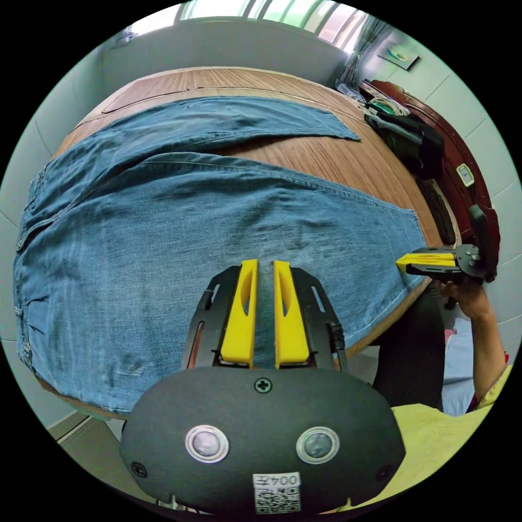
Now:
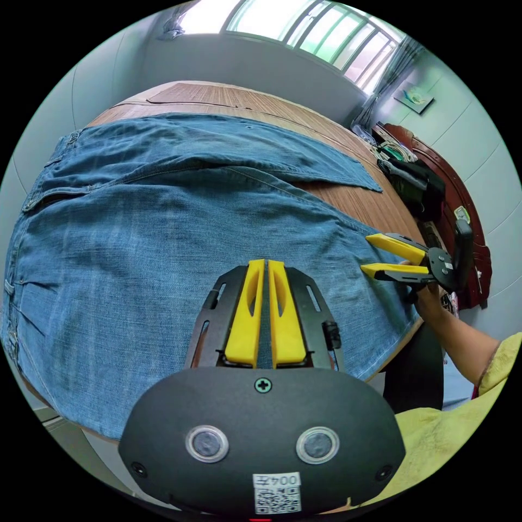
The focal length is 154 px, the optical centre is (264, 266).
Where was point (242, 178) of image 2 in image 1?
[159, 165]
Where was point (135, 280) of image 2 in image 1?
[85, 281]
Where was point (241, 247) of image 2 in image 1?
[153, 234]
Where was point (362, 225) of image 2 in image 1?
[322, 180]
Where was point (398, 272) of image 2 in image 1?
moved
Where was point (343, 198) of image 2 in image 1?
[297, 153]
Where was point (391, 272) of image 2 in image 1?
moved
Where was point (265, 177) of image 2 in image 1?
[183, 156]
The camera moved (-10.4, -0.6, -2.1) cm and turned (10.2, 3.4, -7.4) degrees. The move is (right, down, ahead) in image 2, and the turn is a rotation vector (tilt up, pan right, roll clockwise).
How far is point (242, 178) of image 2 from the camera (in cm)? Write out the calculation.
In image 1: (159, 165)
Lens distortion: too large to triangulate
Depth: about 18.8 cm
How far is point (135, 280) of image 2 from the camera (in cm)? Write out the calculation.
In image 1: (85, 281)
Lens distortion: too large to triangulate
Depth: about 11.0 cm
